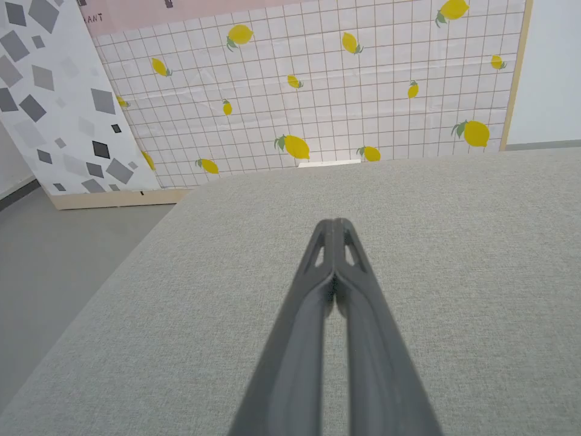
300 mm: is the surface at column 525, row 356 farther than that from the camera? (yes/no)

no

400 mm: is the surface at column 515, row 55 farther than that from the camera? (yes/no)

yes

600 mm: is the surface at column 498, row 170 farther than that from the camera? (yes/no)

no

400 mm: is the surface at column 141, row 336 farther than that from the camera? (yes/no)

no

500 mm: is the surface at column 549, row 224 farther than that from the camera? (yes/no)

no

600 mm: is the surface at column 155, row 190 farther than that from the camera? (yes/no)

yes

